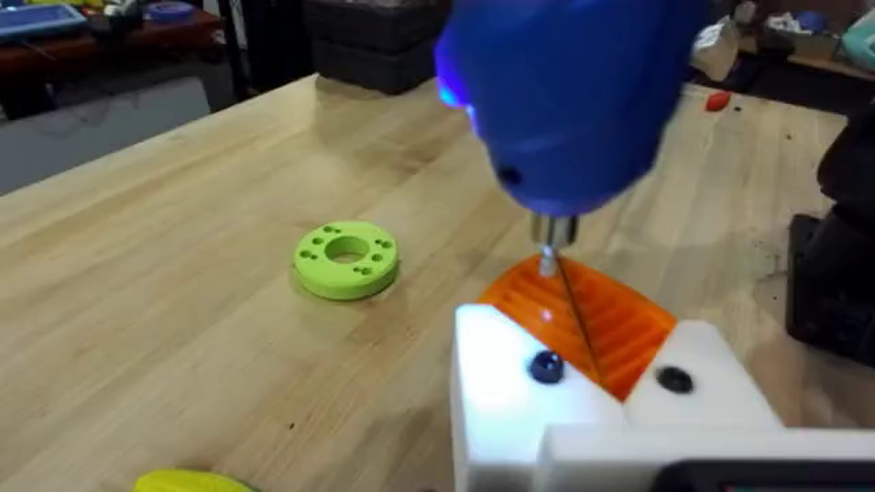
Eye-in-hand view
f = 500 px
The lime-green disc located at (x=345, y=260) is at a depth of 45 cm.
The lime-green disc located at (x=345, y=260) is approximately 9 cm in width.
